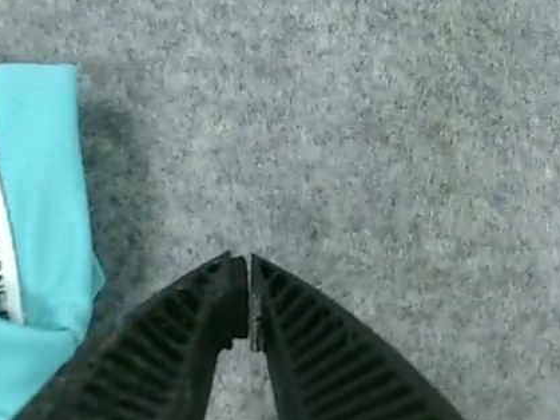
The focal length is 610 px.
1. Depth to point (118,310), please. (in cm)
about 15.4 cm
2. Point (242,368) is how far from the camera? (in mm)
about 158 mm
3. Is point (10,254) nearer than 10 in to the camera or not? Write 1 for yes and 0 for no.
1
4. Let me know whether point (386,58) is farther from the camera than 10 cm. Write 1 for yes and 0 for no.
1
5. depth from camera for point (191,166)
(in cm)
about 15.9 cm
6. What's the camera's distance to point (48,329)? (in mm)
about 129 mm
